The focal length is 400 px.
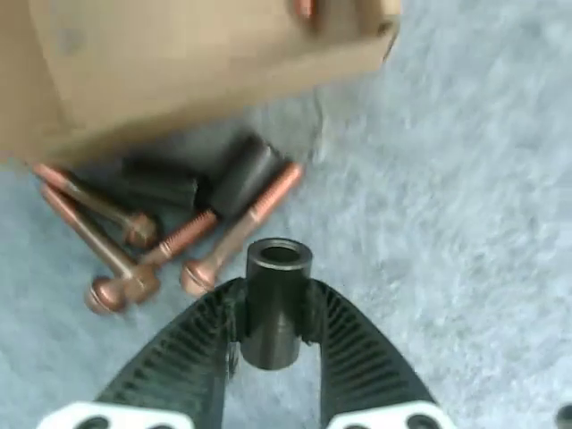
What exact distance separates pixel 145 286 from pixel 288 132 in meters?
0.091

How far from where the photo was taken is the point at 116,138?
0.525 feet

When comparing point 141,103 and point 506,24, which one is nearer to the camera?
point 506,24

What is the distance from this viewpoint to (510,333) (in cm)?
17.8

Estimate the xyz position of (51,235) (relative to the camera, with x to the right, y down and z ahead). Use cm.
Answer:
(-12.1, 1.0, 20.0)

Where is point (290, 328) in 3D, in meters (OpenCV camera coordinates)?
(-0.002, 0.033, 0.119)

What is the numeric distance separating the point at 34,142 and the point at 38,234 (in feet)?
0.190

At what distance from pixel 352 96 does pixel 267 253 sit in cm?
8.5

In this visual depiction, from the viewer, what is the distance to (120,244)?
194 millimetres

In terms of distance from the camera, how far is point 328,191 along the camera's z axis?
17.9cm

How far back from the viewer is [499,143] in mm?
167

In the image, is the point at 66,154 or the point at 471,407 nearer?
the point at 66,154

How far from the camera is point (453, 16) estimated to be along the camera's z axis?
16.2 centimetres

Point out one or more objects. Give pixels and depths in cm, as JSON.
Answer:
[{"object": "grey carpet", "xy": [447, 224], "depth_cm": 17.5}, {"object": "cardboard box", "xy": [180, 85], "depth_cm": 18.0}, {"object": "black sleeve", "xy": [279, 273], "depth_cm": 11.1}]

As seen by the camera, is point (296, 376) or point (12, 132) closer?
point (12, 132)

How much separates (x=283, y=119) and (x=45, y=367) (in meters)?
0.179

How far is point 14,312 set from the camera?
0.687 ft

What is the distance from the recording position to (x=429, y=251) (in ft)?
0.583
